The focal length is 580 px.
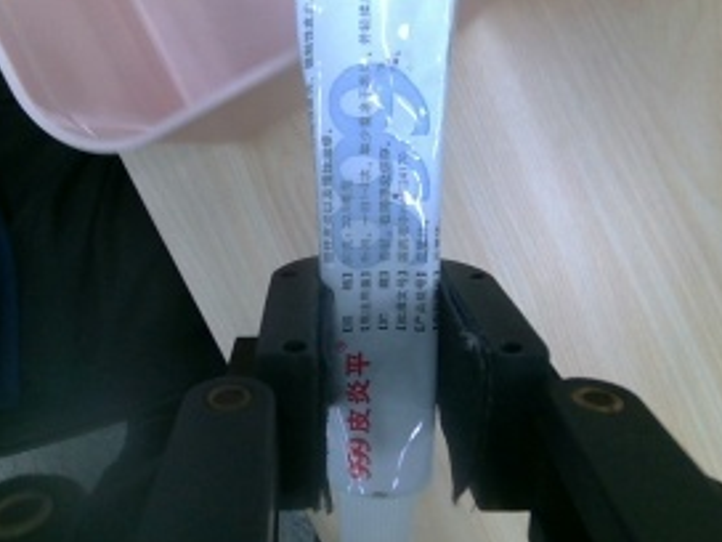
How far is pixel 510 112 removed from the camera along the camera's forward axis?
0.260 m

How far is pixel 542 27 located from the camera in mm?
253

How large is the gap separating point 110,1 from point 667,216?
26.2 cm

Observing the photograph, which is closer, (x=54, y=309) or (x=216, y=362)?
(x=54, y=309)

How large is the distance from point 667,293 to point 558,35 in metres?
0.127

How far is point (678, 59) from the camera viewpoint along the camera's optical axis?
0.833ft

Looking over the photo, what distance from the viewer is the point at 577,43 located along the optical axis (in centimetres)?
25.4

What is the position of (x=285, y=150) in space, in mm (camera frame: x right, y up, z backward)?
(-35, 56, -266)

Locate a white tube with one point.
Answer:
[375, 205]

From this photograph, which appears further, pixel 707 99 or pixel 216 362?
pixel 216 362

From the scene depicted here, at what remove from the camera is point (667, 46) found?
0.830ft

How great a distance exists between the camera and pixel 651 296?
275 mm

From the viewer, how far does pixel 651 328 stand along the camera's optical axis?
27.8 centimetres

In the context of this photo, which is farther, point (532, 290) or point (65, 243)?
point (65, 243)

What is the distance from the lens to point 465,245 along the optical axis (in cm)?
27.3

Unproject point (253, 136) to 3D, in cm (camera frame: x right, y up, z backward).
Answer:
(-5.0, 6.2, -26.5)

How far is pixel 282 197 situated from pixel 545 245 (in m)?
0.124

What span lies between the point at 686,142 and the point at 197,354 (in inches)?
11.78
